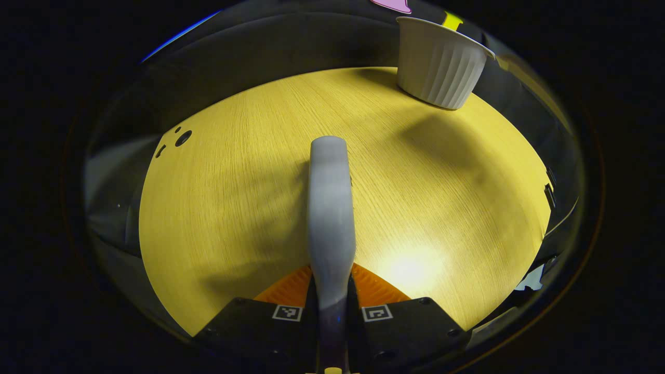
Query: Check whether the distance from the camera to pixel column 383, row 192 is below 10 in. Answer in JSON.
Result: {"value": true}
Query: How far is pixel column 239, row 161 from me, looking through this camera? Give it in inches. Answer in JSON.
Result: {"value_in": 7.8}
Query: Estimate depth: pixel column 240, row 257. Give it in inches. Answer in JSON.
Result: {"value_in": 5.7}
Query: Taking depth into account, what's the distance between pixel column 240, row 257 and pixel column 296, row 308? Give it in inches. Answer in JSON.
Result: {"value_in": 4.4}
